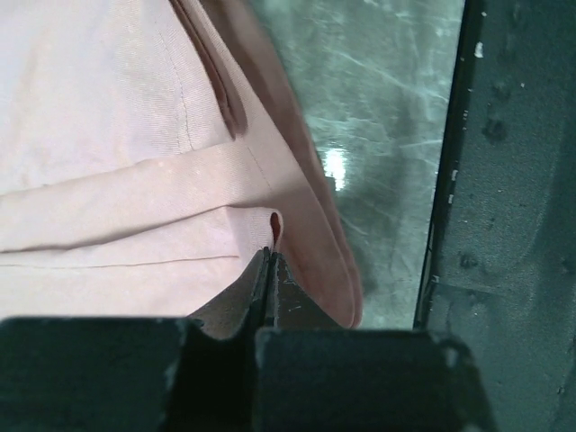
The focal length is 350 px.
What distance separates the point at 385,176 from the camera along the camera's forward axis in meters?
0.17

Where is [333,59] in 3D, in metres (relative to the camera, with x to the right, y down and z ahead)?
(0.022, -0.075, 0.167)

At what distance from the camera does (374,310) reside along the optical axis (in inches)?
7.57

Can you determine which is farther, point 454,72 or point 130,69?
point 130,69

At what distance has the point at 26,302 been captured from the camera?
0.917ft

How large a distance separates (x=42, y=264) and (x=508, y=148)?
30.7cm

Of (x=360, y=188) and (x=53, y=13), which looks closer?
(x=360, y=188)

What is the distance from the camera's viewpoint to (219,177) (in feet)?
0.65

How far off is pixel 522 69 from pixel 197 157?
0.520ft

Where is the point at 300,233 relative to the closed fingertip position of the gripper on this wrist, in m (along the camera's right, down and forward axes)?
(0.013, -0.010, 0.037)

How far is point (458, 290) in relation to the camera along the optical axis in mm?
172

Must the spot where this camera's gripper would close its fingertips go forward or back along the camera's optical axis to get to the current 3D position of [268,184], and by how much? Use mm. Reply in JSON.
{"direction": "forward", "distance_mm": 38}

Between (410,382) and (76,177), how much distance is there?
0.26m

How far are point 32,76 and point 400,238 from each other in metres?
0.25

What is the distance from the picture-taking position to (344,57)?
165mm

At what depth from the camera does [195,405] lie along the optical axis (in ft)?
0.14

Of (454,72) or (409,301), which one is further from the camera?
(409,301)

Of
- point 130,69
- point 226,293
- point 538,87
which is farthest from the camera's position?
point 130,69

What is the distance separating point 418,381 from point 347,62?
0.16m

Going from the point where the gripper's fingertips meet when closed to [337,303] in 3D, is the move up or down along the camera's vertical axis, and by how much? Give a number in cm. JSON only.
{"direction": "down", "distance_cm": 2.8}

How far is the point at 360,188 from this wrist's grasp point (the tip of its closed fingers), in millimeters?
61

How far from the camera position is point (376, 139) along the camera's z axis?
0.555 ft

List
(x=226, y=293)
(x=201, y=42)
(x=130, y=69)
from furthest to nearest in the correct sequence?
(x=130, y=69) > (x=201, y=42) > (x=226, y=293)

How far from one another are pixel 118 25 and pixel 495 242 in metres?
0.22

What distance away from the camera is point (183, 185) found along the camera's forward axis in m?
0.21

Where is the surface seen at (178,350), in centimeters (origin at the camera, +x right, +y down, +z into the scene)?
(-1.1, 1.3, 3.5)

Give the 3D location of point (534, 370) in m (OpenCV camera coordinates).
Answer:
(0.118, 0.072, 0.166)
